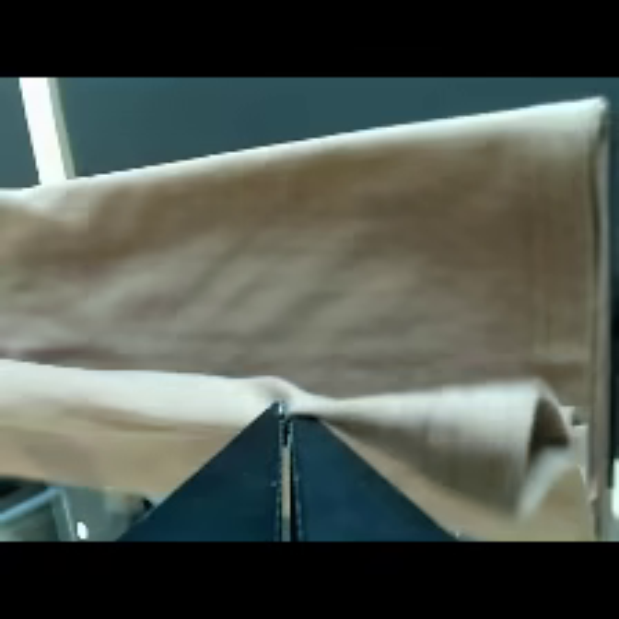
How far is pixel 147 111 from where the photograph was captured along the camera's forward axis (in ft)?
1.004

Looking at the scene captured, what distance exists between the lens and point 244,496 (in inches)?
4.41

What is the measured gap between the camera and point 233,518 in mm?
105

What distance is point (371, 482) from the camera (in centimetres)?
11.8

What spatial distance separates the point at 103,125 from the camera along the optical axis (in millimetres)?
320

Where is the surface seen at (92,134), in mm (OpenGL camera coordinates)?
(-90, 107, -324)

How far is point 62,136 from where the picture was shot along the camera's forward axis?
333mm

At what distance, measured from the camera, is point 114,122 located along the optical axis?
1.040 feet

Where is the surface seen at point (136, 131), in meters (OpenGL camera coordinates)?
(-0.065, 0.104, -0.312)

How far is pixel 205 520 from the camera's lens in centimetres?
10.4

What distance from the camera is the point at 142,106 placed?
0.307 meters
